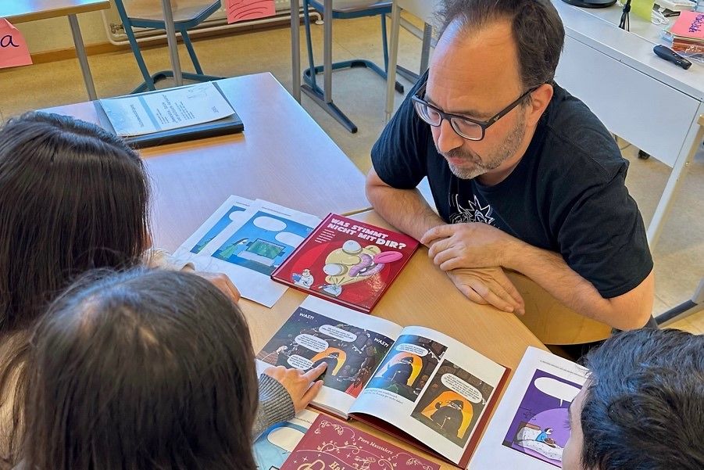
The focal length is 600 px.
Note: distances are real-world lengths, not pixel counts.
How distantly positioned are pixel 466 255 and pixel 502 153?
8.1 inches

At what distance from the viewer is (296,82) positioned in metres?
3.05

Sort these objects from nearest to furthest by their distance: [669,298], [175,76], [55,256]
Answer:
1. [55,256]
2. [669,298]
3. [175,76]

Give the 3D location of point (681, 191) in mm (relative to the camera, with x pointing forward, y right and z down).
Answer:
(2650, 1451, -189)

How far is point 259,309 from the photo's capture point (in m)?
1.10

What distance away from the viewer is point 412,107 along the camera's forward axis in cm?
132

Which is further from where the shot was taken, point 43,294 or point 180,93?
point 180,93

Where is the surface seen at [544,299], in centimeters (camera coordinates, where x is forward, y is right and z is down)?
(119, 38, 13)

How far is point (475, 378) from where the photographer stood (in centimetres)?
97

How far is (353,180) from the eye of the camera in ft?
4.74

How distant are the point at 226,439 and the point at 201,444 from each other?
1.1 inches

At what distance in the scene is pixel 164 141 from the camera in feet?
4.95

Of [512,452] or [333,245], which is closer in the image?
[512,452]

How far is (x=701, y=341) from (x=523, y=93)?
0.62m

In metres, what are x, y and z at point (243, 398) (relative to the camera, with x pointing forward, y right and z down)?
(0.58, -0.10, 0.16)

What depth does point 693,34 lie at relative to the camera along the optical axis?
6.03ft

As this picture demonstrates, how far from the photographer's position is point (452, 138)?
1149mm

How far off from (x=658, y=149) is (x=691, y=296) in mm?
655

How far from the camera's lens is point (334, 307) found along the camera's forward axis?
43.1 inches

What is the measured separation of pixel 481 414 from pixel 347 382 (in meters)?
0.21

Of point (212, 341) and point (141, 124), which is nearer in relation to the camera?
point (212, 341)

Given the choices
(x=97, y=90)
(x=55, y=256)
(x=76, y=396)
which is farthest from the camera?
(x=97, y=90)

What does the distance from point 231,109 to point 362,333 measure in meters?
0.83
